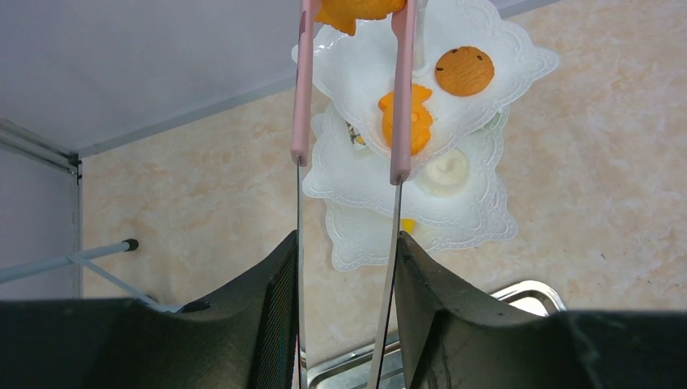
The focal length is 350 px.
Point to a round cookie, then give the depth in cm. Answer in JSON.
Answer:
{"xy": [464, 70], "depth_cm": 26.2}

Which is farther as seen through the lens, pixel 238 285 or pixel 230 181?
pixel 230 181

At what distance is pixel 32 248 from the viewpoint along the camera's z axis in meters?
0.532

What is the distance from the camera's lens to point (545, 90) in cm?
52.8

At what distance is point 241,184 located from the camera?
553 millimetres

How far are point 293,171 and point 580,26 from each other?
1.684 feet

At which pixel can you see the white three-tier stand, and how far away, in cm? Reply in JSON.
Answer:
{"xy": [518, 61], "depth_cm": 25.9}

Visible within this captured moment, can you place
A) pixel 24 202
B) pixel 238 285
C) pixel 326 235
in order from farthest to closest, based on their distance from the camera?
pixel 24 202 > pixel 326 235 > pixel 238 285

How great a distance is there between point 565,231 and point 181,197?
1.861ft

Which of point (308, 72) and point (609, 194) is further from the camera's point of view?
point (609, 194)

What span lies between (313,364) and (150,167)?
41.7 centimetres

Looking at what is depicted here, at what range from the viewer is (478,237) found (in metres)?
0.464

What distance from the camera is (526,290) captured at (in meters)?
0.441

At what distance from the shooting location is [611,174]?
474 millimetres

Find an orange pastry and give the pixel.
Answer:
[356,10]

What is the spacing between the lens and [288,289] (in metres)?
0.113

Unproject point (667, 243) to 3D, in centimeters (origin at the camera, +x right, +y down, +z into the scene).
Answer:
(40.2, 6.2, 43.8)

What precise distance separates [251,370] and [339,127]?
32.7cm

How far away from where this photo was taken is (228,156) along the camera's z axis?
22.56 inches

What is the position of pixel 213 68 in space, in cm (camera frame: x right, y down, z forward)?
(-21.3, -19.8, 54.7)
